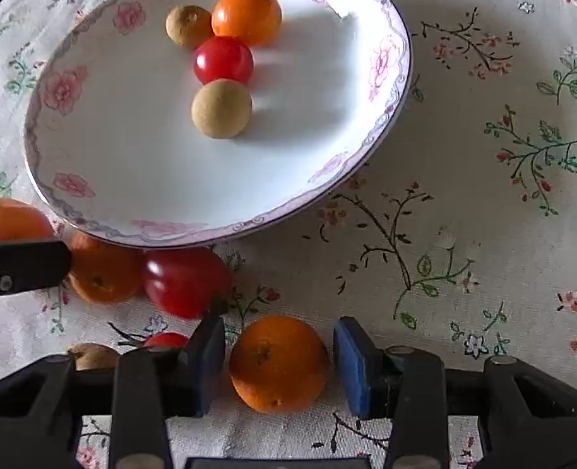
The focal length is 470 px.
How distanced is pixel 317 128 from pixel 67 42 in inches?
5.74

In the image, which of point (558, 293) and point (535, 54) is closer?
point (558, 293)

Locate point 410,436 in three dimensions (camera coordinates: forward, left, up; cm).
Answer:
(6.7, -1.9, -3.1)

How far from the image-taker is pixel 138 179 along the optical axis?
203mm

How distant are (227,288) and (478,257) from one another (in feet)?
0.318

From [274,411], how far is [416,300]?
0.066m

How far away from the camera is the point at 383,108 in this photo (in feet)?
0.563

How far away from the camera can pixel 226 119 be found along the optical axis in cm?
19.7

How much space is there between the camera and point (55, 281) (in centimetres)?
16.0

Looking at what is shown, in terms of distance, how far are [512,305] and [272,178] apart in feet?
0.356

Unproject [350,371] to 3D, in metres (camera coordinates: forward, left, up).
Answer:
(0.112, -0.015, -0.034)

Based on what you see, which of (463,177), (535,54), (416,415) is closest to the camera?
(416,415)

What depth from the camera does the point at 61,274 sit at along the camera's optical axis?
163 mm

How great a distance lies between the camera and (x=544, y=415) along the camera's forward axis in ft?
0.236

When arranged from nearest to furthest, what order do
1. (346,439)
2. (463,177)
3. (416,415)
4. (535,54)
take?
(416,415) < (346,439) < (463,177) < (535,54)

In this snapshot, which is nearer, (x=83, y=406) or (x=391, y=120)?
(x=83, y=406)

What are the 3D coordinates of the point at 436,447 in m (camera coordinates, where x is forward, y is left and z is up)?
(0.063, -0.022, -0.032)

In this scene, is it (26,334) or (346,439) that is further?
(26,334)

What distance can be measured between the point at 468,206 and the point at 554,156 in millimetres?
50

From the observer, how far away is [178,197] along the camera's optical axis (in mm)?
196

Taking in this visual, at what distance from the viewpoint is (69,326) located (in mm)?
189

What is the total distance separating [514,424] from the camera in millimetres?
65

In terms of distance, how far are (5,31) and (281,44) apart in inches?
9.12
